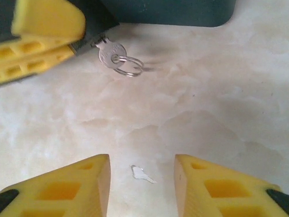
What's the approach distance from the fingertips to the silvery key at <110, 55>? 6.1 centimetres.
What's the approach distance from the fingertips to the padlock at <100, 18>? 6.6 centimetres.
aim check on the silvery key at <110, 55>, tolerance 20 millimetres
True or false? False.
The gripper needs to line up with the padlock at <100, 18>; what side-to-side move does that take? Left by 2.4 centimetres.
